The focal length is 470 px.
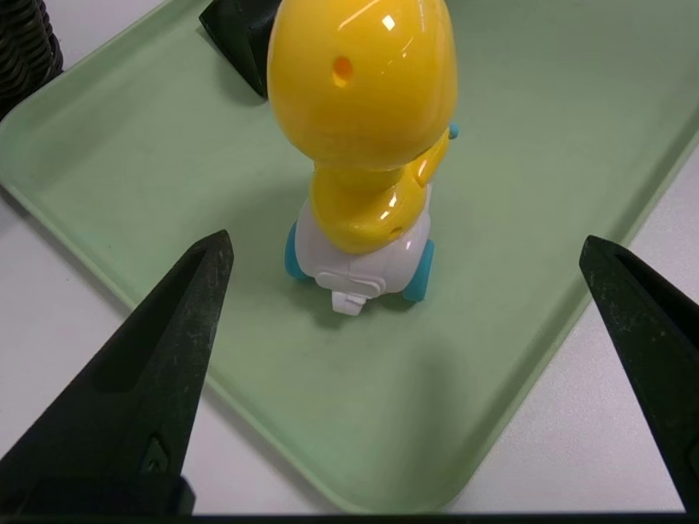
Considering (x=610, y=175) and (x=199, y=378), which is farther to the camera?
(x=610, y=175)

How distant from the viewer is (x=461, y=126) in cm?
23.0

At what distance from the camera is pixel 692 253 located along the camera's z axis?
19.4cm

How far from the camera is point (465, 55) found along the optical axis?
0.250 metres

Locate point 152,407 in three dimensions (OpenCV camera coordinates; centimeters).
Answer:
(-3.2, 2.4, 7.6)

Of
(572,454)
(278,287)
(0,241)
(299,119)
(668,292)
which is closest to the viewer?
(668,292)

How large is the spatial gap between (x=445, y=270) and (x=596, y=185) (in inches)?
3.27

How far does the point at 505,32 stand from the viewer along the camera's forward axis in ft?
0.837

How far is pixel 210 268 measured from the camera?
10.9 centimetres

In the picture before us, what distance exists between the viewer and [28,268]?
0.216 metres

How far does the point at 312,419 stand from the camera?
17.7cm

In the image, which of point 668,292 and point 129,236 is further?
point 129,236

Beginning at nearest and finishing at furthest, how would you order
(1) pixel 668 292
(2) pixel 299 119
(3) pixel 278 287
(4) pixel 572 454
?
(1) pixel 668 292 → (2) pixel 299 119 → (4) pixel 572 454 → (3) pixel 278 287

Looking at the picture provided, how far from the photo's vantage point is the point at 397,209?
157mm

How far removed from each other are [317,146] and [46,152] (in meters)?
0.190

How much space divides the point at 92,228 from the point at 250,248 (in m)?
0.076

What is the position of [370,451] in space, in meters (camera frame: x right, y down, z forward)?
(0.008, 0.069, 0.171)

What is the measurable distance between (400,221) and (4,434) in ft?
0.568

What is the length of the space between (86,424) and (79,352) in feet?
0.485

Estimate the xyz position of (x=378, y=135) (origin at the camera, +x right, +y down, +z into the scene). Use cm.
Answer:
(0.7, -3.0, 11.1)

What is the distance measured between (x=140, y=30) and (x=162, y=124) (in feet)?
0.207

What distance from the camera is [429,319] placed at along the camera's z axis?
0.623 feet

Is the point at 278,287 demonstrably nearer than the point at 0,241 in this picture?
Yes
